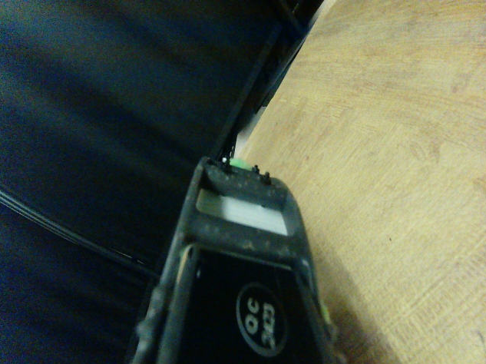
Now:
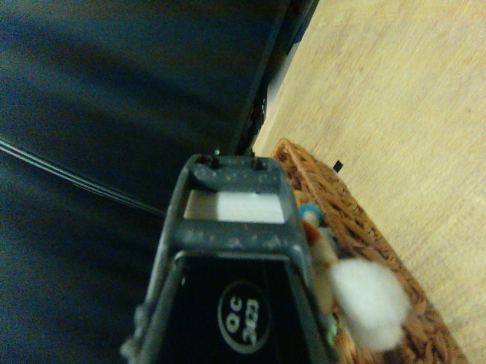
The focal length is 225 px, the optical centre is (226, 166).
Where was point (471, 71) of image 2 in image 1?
[393, 199]
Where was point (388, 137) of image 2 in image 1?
[324, 237]
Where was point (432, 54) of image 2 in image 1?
[363, 169]
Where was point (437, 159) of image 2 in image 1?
[360, 277]
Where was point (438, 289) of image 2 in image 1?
out of view
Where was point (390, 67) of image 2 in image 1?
[330, 167]
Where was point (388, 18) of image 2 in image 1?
[332, 118]
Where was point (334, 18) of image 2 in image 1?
[291, 99]
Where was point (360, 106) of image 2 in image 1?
[304, 195]
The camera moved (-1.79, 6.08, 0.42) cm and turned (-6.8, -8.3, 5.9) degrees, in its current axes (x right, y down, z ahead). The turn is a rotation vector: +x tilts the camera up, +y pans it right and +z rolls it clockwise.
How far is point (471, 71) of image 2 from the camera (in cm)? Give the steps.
In image 1: (393, 199)
Lens distortion: too large to triangulate
Depth ~ 15.8 cm
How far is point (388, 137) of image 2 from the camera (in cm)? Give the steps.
In image 1: (324, 237)
Lens distortion: small
Without the rotation = (324, 237) rotated by (6.8, 8.3, -5.9) degrees = (368, 200)
Parallax in y = 200 - 137 = 63 px
Pixels from centre = 200 - 166 = 34 px
Depth = (focal length * move down - pixels from centre * move ahead) / parallax = (225 * 6.08 - 34 * 0.42) / 63 = (1368 - 14.28) / 63 = 1353.72 / 63 = 21.5 cm
